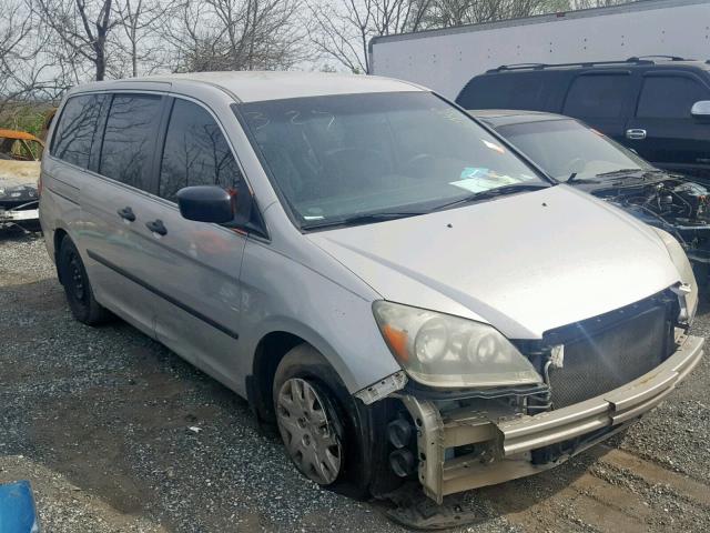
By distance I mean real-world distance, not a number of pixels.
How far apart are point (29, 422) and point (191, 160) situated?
1704 millimetres

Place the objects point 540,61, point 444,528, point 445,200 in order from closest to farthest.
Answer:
point 444,528, point 445,200, point 540,61

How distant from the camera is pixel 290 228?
132 inches

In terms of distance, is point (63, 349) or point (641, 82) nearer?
point (63, 349)

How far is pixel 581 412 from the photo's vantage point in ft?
9.46

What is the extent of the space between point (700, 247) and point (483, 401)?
3526mm

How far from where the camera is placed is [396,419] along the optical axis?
2.93 metres

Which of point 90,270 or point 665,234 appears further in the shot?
point 90,270

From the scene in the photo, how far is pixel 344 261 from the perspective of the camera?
3.11m

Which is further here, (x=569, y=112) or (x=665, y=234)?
(x=569, y=112)

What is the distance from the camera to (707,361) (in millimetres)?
4730

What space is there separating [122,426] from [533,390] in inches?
92.7

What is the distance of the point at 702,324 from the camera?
5410mm

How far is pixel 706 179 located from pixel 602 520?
17.1 feet

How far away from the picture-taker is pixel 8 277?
7.71 meters

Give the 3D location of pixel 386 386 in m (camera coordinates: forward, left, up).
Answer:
(2.80, -0.12, -0.44)

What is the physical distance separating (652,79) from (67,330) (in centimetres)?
620

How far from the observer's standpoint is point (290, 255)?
3287mm

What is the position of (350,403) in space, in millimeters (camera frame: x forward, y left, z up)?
(3039, 20, -549)

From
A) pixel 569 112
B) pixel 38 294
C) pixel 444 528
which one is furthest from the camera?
pixel 569 112

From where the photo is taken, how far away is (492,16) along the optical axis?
2225cm

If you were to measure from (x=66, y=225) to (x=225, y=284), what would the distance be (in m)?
2.45

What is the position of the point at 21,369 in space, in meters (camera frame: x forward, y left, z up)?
(5.02, 2.21, -0.68)
